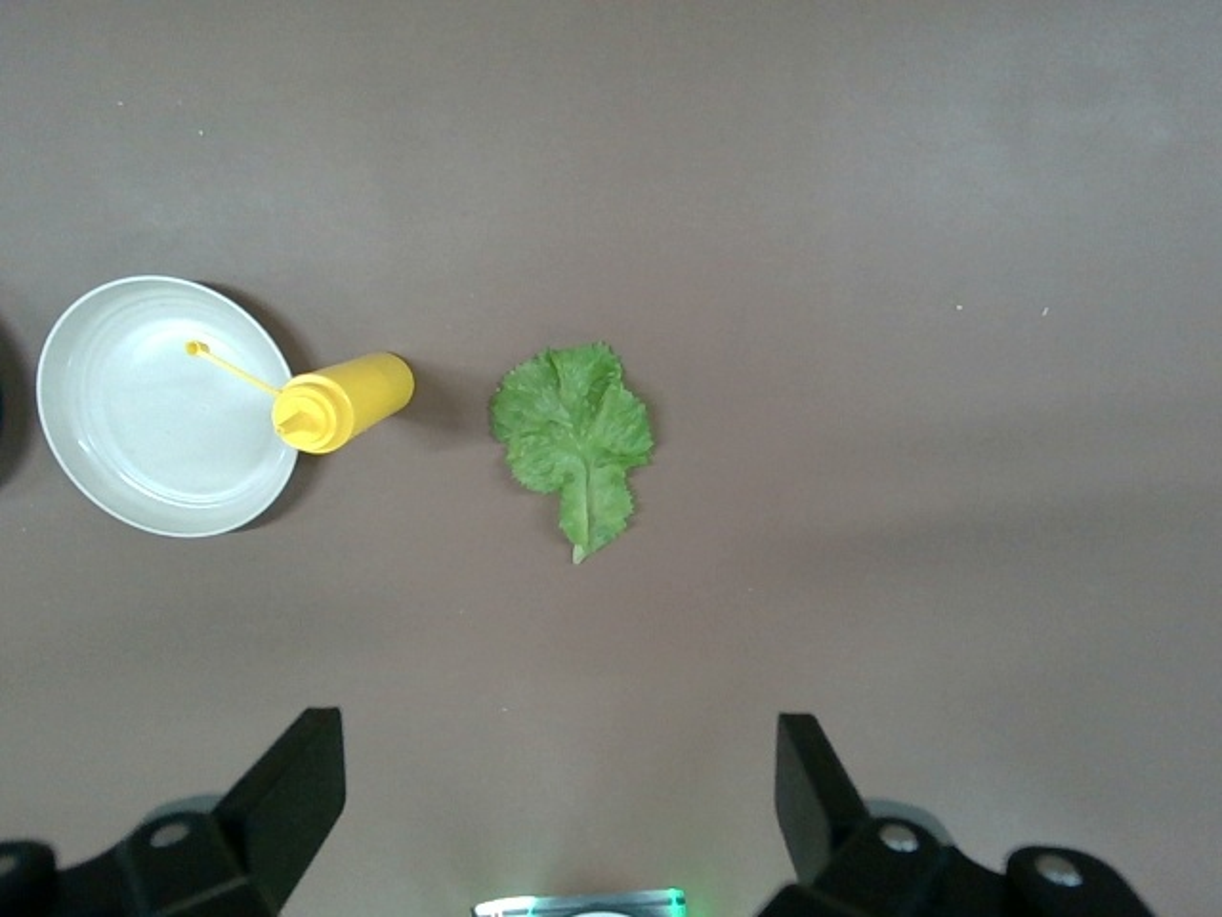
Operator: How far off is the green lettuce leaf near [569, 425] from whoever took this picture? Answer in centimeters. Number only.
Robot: 56.0
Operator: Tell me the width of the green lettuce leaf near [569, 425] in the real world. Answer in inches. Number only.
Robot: 4.3
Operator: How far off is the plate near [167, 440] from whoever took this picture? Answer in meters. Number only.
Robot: 0.576
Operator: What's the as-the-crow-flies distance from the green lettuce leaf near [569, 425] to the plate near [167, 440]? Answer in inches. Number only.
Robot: 12.5
